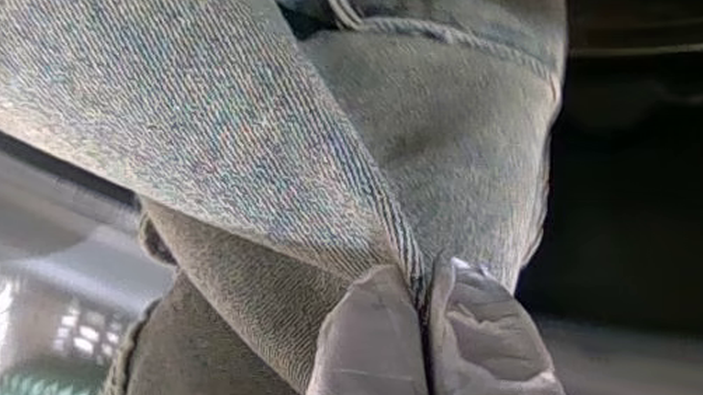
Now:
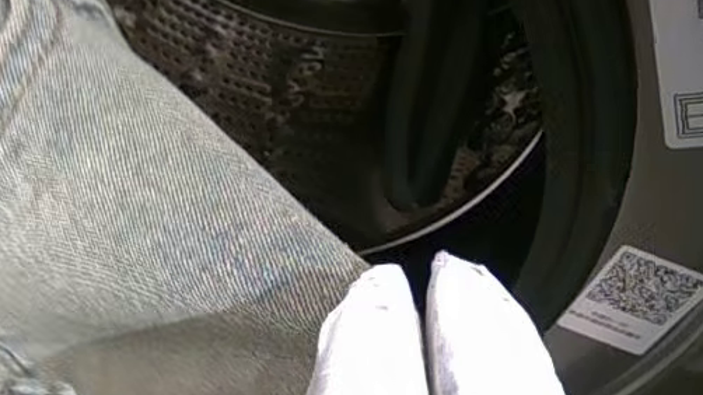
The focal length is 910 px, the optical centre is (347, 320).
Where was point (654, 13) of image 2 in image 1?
out of view
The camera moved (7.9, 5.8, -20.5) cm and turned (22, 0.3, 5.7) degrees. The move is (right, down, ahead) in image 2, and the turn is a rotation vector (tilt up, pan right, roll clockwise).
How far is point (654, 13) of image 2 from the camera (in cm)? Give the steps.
Same point in image 1: out of view, so can't triangulate
Depth by eye ≈ 27.3 cm
